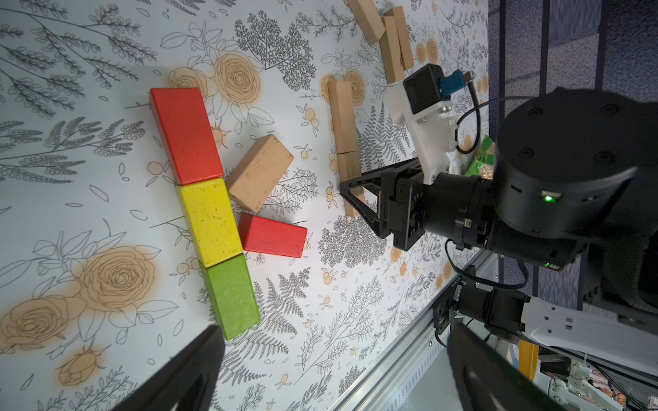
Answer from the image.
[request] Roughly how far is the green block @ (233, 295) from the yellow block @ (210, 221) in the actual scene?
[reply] 60 millimetres.
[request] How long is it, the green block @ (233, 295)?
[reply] 60 millimetres.
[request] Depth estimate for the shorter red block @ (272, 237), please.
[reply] 205 millimetres.
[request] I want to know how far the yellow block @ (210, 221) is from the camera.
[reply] 172 millimetres.
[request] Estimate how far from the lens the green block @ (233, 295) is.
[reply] 186 millimetres.
